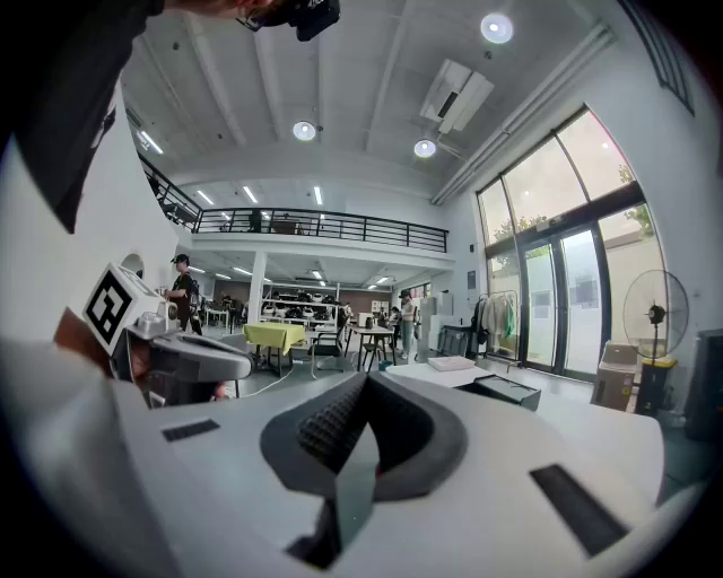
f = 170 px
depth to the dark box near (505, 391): 0.47 meters
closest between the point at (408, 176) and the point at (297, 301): the point at (297, 301)
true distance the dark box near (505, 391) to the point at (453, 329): 3.88 meters
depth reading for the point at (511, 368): 2.57 meters
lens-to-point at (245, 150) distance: 3.89 meters
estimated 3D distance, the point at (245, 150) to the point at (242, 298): 5.56 meters
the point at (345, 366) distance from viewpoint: 2.95 meters
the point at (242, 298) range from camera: 6.19 meters
